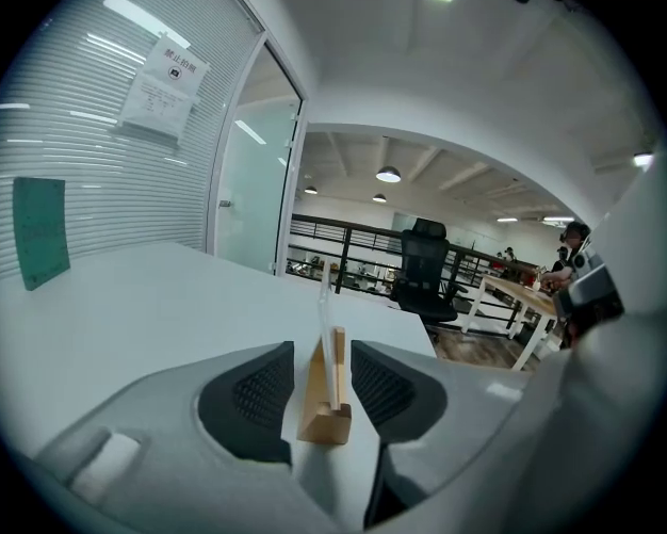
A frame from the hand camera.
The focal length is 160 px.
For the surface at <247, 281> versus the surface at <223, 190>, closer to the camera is the surface at <247, 281>.
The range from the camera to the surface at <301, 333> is 0.25 m.
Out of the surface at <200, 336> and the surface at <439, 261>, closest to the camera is the surface at <200, 336>.
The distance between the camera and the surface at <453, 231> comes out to 5.13 m.
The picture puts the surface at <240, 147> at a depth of 1.56 m.
